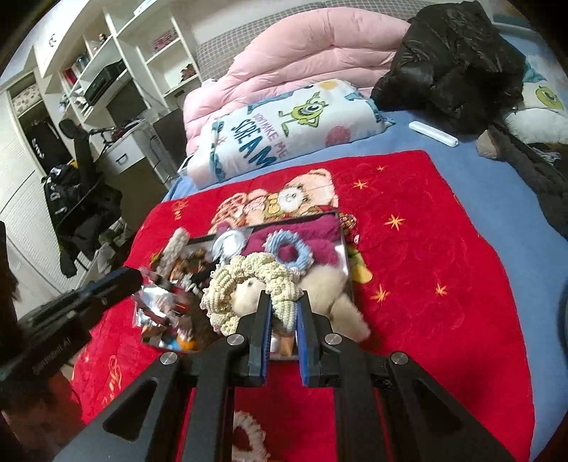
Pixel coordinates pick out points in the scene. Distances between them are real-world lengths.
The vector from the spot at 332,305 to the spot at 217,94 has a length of 103.4 cm.
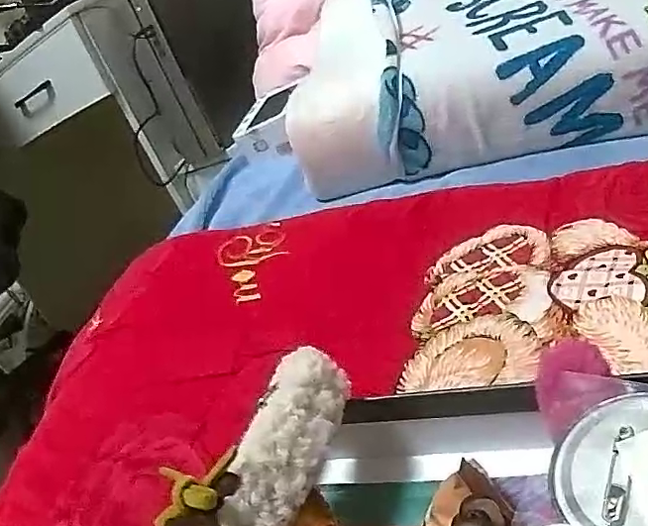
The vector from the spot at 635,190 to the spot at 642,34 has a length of 15.4 cm.
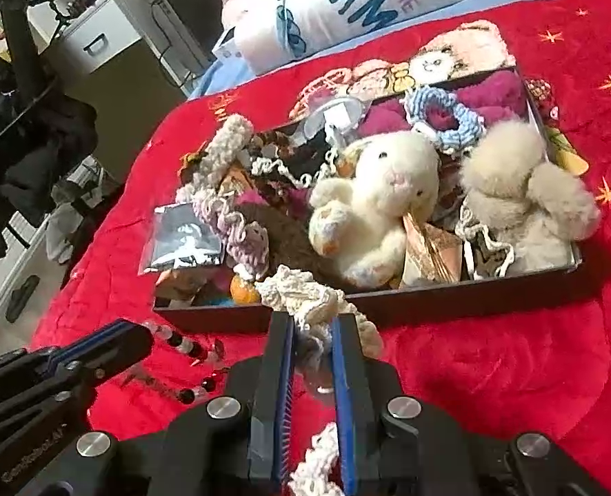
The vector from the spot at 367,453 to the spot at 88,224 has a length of 167.5 cm.
